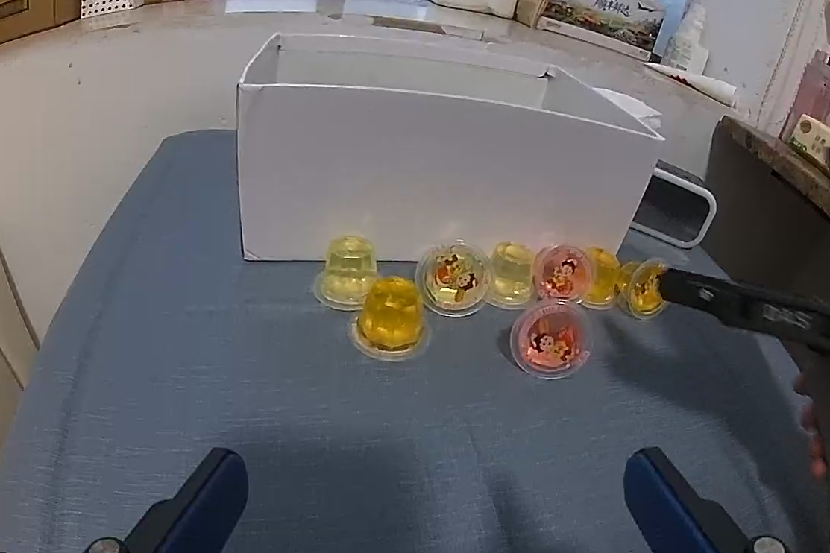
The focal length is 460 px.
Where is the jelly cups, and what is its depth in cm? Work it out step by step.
Pixel: (549, 340)
Opposite edges: (511, 353), (583, 328)
Apparent size = √((583 - 511)² + (353 - 328)²) = 76 px
Actual size ≈ 4.4 cm
Depth = focal length · actual size / apparent size = 460 · 4.4 / 76 = 26.6 cm
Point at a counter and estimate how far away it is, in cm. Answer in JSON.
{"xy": [314, 444], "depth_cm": 19.9}
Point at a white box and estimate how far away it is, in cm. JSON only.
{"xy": [433, 176], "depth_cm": 27.1}
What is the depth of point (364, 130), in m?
0.24
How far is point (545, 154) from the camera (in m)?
0.27
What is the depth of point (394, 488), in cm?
19.2
